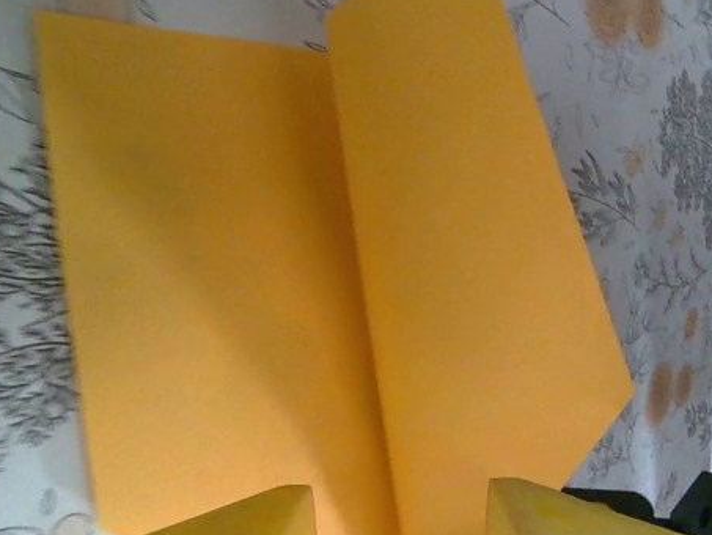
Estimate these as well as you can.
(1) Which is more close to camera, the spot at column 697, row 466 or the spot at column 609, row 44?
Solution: spot at column 609, row 44
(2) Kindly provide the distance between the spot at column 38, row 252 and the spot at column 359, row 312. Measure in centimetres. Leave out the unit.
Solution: 7.9
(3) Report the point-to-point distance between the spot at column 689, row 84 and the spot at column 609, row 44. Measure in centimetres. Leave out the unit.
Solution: 9.8
